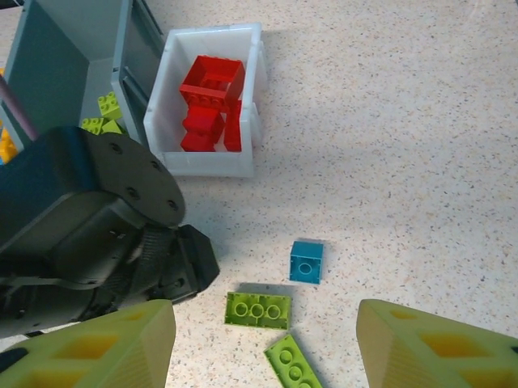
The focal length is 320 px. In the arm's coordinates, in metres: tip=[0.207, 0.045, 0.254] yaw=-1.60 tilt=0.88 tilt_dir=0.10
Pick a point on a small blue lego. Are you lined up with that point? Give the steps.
Small blue lego: at (306, 254)
Where the gripper would land, going straight down: (304, 328)
Offset right in the image ≈ 0.007 m
Offset up in the image ≈ 0.068 m
Image right, in the arm's axes = (cos(yaw), sin(yaw)) = (cos(-1.60), sin(-1.60)) = (-0.029, -1.000)
Image up, in the arm's axes = (-sin(yaw), cos(yaw)) = (1.000, -0.029)
Move = offset right × image right + offset up × image up = 0.007 × (-0.029, -1.000) + 0.068 × (1.000, -0.029) = (0.068, -0.009) m
Goal = tip + move = (0.207, 0.045) + (0.068, -0.009) = (0.275, 0.036) m
Length of the move = √(0.068² + (-0.009)²) = 0.069 m
Lined up (within 0.02 m)? 0.069 ≥ 0.02, so no
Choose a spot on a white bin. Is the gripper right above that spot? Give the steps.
White bin: at (238, 40)
Where the gripper would land, going straight down: (304, 328)
Offset right in the image ≈ -0.058 m
Offset up in the image ≈ 0.329 m
Image right, in the arm's axes = (cos(yaw), sin(yaw)) = (cos(-1.60), sin(-1.60)) = (-0.029, -1.000)
Image up, in the arm's axes = (-sin(yaw), cos(yaw)) = (1.000, -0.029)
Move = offset right × image right + offset up × image up = -0.058 × (-0.029, -1.000) + 0.329 × (1.000, -0.029) = (0.331, 0.048) m
Goal = tip + move = (0.207, 0.045) + (0.331, 0.048) = (0.538, 0.093) m
Length of the move = √(0.331² + 0.048²) = 0.334 m
Lined up (within 0.02 m)? 0.334 ≥ 0.02, so no
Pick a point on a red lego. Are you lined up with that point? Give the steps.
Red lego: at (232, 131)
Where the gripper would land, going straight down: (304, 328)
Offset right in the image ≈ -0.072 m
Offset up in the image ≈ 0.223 m
Image right, in the arm's axes = (cos(yaw), sin(yaw)) = (cos(-1.60), sin(-1.60)) = (-0.029, -1.000)
Image up, in the arm's axes = (-sin(yaw), cos(yaw)) = (1.000, -0.029)
Move = offset right × image right + offset up × image up = -0.072 × (-0.029, -1.000) + 0.223 × (1.000, -0.029) = (0.225, 0.066) m
Goal = tip + move = (0.207, 0.045) + (0.225, 0.066) = (0.432, 0.111) m
Length of the move = √(0.225² + 0.066²) = 0.234 m
Lined up (within 0.02 m)? 0.234 ≥ 0.02, so no
